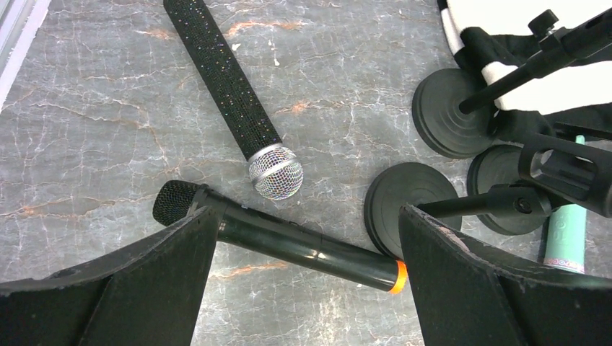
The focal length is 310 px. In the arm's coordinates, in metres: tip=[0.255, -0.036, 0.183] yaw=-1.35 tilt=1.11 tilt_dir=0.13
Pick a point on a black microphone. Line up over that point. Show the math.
Black microphone: at (251, 230)
Going straight down, the gripper lands at: (278, 226)
Gap right in the picture ≈ -0.023 m
Gap up in the picture ≈ -0.003 m
Picture right, in the arm's axes = (cos(yaw), sin(yaw)) = (cos(-1.35), sin(-1.35)) = (0.219, -0.976)
Picture up, in the arm's axes = (-sin(yaw), cos(yaw)) = (0.976, 0.219)
Move = gap right × picture right + gap up × picture up = -0.023 × (0.219, -0.976) + (-0.003) × (0.976, 0.219) = (-0.008, 0.022) m
Target = tip + move = (0.255, -0.036) + (-0.008, 0.022) = (0.247, -0.014) m
Length of the move = √((-0.008)² + 0.022²) = 0.023 m
Lined up already (within 0.02 m)? 0.023 ≥ 0.02, so no
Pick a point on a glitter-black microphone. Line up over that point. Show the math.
Glitter-black microphone: at (275, 167)
Going straight down, the gripper lands at: (278, 226)
Gap right in the picture ≈ -0.005 m
Gap up in the picture ≈ 0.050 m
Picture right, in the arm's axes = (cos(yaw), sin(yaw)) = (cos(-1.35), sin(-1.35)) = (0.219, -0.976)
Picture up, in the arm's axes = (-sin(yaw), cos(yaw)) = (0.976, 0.219)
Move = gap right × picture right + gap up × picture up = -0.005 × (0.219, -0.976) + 0.050 × (0.976, 0.219) = (0.048, 0.016) m
Target = tip + move = (0.255, -0.036) + (0.048, 0.016) = (0.303, -0.020) m
Length of the move = √(0.048² + 0.016²) = 0.051 m
Lined up already (within 0.02 m)? 0.051 ≥ 0.02, so no
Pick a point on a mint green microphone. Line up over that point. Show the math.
Mint green microphone: at (564, 257)
Going straight down, the gripper lands at: (278, 226)
Gap right in the picture ≈ 0.316 m
Gap up in the picture ≈ -0.032 m
Picture right, in the arm's axes = (cos(yaw), sin(yaw)) = (cos(-1.35), sin(-1.35)) = (0.219, -0.976)
Picture up, in the arm's axes = (-sin(yaw), cos(yaw)) = (0.976, 0.219)
Move = gap right × picture right + gap up × picture up = 0.316 × (0.219, -0.976) + (-0.032) × (0.976, 0.219) = (0.038, -0.315) m
Target = tip + move = (0.255, -0.036) + (0.038, -0.315) = (0.293, -0.351) m
Length of the move = √(0.038² + (-0.315)²) = 0.317 m
Lined up already (within 0.02 m)? 0.317 ≥ 0.02, so no
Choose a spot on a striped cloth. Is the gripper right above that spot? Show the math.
Striped cloth: at (491, 40)
Going straight down, the gripper lands at: (278, 226)
Gap right in the picture ≈ 0.255 m
Gap up in the picture ≈ 0.226 m
Picture right, in the arm's axes = (cos(yaw), sin(yaw)) = (cos(-1.35), sin(-1.35)) = (0.219, -0.976)
Picture up, in the arm's axes = (-sin(yaw), cos(yaw)) = (0.976, 0.219)
Move = gap right × picture right + gap up × picture up = 0.255 × (0.219, -0.976) + 0.226 × (0.976, 0.219) = (0.276, -0.199) m
Target = tip + move = (0.255, -0.036) + (0.276, -0.199) = (0.531, -0.235) m
Length of the move = √(0.276² + (-0.199)²) = 0.340 m
Lined up (within 0.02 m)? 0.340 ≥ 0.02, so no
